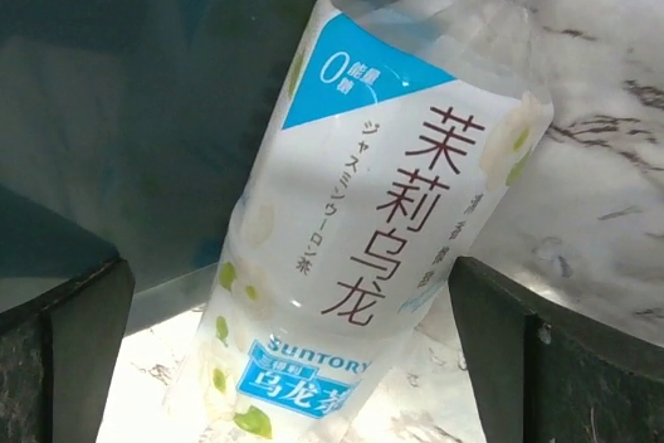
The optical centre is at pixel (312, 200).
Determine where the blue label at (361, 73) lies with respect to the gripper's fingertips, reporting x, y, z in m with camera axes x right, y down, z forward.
(0.017, -0.044, -0.037)
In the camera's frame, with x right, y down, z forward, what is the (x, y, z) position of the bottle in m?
(0.021, -0.017, 0.112)
